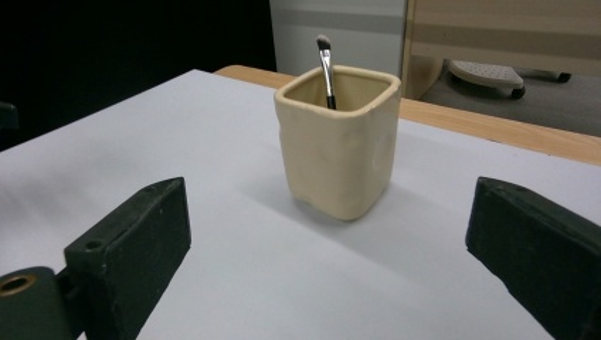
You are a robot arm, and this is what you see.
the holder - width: 9.5 cm
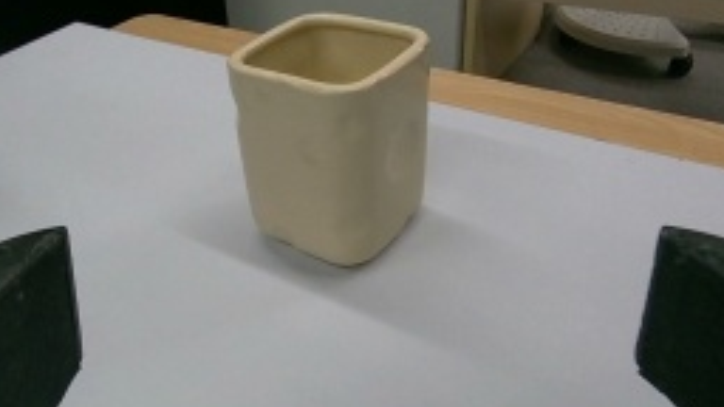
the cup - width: 9.6 cm
